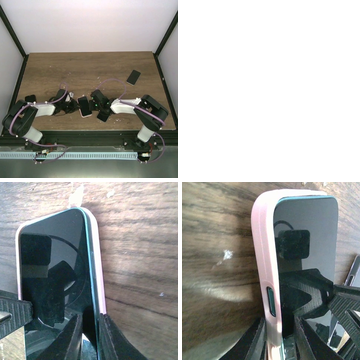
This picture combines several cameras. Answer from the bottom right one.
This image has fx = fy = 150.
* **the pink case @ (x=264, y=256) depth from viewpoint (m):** 0.074
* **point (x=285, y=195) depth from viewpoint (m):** 0.073
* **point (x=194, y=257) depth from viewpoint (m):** 0.063
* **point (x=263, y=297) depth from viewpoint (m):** 0.087
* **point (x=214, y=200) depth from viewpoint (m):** 0.063
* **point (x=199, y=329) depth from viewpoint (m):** 0.072
